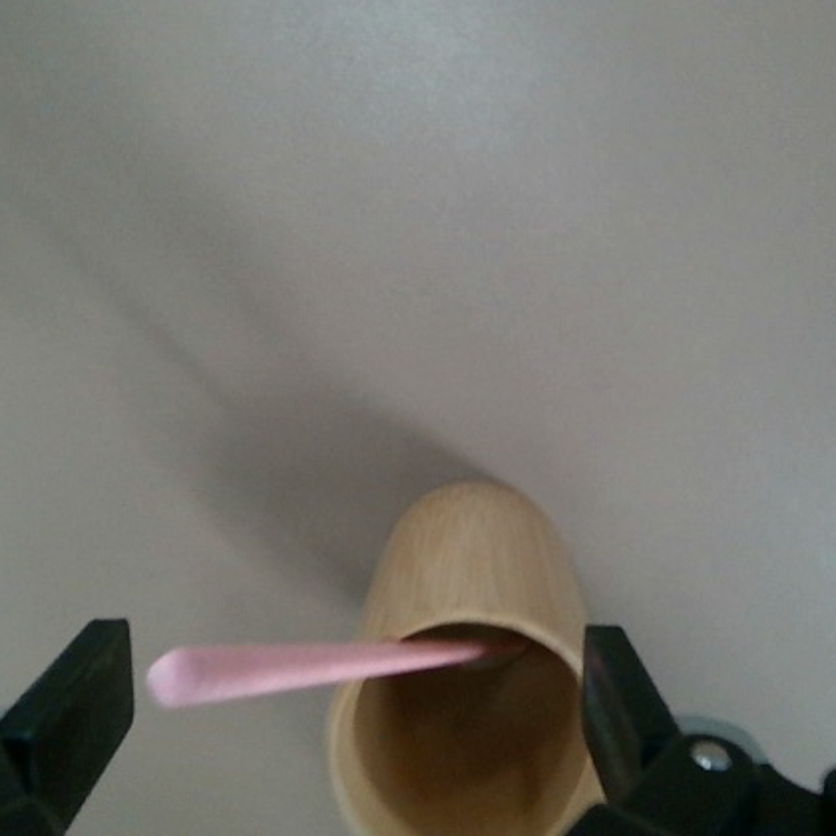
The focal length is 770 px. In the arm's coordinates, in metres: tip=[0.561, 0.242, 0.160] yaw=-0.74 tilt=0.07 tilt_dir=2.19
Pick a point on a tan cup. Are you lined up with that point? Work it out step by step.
Tan cup: at (452, 751)
Going straight down, the gripper lands at: (412, 468)
Offset right in the image ≈ 0.018 m
Offset up in the image ≈ -0.081 m
Image right, in the arm's axes = (cos(yaw), sin(yaw)) = (cos(-0.74), sin(-0.74)) = (0.738, -0.674)
Image up, in the arm's axes = (-sin(yaw), cos(yaw)) = (0.674, 0.738)
Move = offset right × image right + offset up × image up = 0.018 × (0.738, -0.674) + (-0.081) × (0.674, 0.738) = (-0.041, -0.072) m
Target = tip + move = (0.561, 0.242) + (-0.041, -0.072) = (0.520, 0.170) m
Distance to move = √((-0.041)² + (-0.072)²) = 0.083 m
Lined up (within 0.02 m)? 0.083 ≥ 0.02, so no
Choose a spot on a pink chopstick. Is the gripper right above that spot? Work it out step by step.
Pink chopstick: at (192, 675)
Going straight down, the gripper lands at: (412, 468)
Offset right in the image ≈ -0.021 m
Offset up in the image ≈ 0.014 m (measured parallel to the ground, though from here the point appears below the landing spot)
Image right, in the arm's axes = (cos(yaw), sin(yaw)) = (cos(-0.74), sin(-0.74)) = (0.738, -0.674)
Image up, in the arm's axes = (-sin(yaw), cos(yaw)) = (0.674, 0.738)
Move = offset right × image right + offset up × image up = -0.021 × (0.738, -0.674) + 0.014 × (0.674, 0.738) = (-0.006, 0.024) m
Target = tip + move = (0.561, 0.242) + (-0.006, 0.024) = (0.555, 0.266) m
Distance to move = √((-0.006)² + 0.024²) = 0.025 m
Lined up (within 0.02 m)? 0.025 ≥ 0.02, so no
